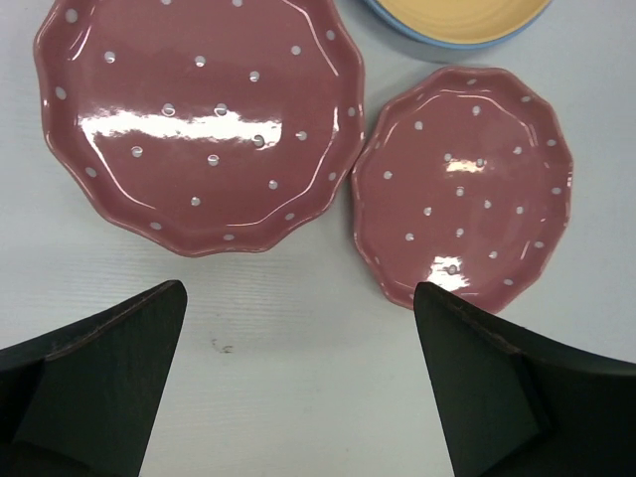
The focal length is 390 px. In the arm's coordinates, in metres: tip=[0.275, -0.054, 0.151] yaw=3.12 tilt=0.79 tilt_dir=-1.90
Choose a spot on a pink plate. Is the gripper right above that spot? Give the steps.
Pink plate: pixel (204, 119)
Where the gripper would land: (256, 247)
Error right in the image ≈ -0.031 m
Error up in the image ≈ 0.082 m
Image right, in the arm's axes = (cos(yaw), sin(yaw)) = (cos(3.12), sin(3.12)) = (-1.000, 0.022)
Image up, in the arm's axes = (-sin(yaw), cos(yaw)) = (-0.022, -1.000)
Move = error right × image right + error up × image up = -0.031 × (-1.000, 0.022) + 0.082 × (-0.022, -1.000) = (0.029, -0.083) m
New position = tip + move = (0.275, -0.054) + (0.029, -0.083) = (0.304, -0.137) m
Distance to move = √(0.029² + (-0.083)²) = 0.088 m
Lined up (within 0.02 m)? 0.088 ≥ 0.02, so no
